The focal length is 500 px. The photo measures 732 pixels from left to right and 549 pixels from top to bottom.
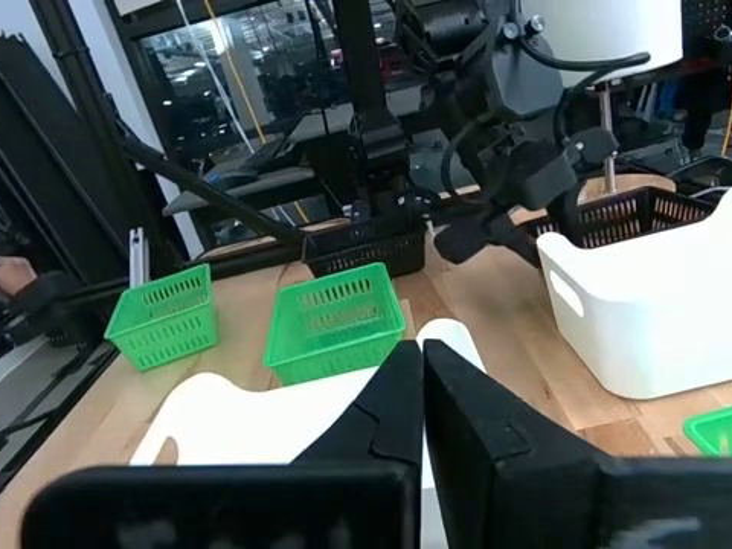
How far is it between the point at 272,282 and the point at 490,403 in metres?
0.643

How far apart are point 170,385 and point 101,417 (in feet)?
0.218

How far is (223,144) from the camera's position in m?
3.642

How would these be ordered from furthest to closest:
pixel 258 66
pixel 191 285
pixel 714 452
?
pixel 258 66
pixel 191 285
pixel 714 452

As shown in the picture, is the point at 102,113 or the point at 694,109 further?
the point at 694,109

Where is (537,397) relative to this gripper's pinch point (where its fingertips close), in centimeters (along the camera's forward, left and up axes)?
(24.3, -11.0, -7.0)

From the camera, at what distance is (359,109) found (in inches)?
26.25

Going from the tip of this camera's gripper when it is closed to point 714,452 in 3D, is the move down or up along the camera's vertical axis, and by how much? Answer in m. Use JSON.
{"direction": "down", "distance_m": 0.064}

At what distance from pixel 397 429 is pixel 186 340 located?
0.524 meters

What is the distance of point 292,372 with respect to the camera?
39.3cm

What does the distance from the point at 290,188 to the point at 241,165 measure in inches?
8.37

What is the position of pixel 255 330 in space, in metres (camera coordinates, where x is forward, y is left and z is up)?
(0.573, 0.127, -0.064)

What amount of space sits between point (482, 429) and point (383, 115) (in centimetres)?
65.3

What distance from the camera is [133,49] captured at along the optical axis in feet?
11.186

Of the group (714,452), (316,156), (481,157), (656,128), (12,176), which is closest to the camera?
(714,452)

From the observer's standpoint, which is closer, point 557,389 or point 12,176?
point 557,389

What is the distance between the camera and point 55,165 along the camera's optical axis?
2501 mm

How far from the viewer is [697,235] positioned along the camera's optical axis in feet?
1.329

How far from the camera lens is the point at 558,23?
0.495 m

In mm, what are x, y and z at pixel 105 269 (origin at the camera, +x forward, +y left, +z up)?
(2697, 1406, 29)

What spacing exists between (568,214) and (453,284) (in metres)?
0.144

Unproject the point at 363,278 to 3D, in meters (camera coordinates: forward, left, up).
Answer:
(0.509, 0.002, -0.004)

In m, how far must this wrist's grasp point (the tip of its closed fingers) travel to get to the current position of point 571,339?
0.315

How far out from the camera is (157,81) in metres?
3.499

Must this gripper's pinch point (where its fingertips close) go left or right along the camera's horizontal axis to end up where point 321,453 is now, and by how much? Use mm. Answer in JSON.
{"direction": "left", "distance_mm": 19}

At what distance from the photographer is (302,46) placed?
340.1 cm

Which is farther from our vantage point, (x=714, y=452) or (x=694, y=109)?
(x=694, y=109)
